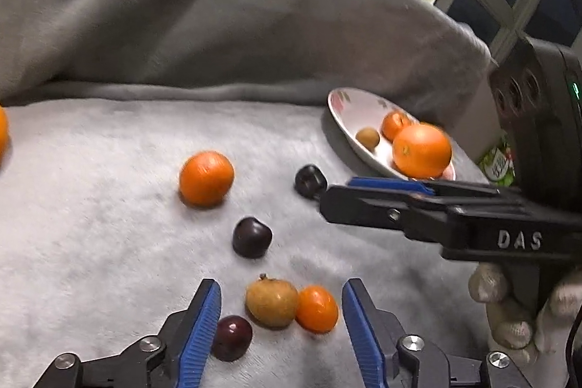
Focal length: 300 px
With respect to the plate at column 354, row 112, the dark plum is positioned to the left in the frame.
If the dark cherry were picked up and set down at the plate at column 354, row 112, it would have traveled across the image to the right.
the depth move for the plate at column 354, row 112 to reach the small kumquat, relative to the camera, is closer
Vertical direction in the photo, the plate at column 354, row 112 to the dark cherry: down.
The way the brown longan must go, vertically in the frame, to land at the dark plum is up.
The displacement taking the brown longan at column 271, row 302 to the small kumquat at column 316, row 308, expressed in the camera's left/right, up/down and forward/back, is 2.5 centimetres to the right, 0.8 centimetres down and 1.1 centimetres forward.
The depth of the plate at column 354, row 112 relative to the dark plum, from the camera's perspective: farther.
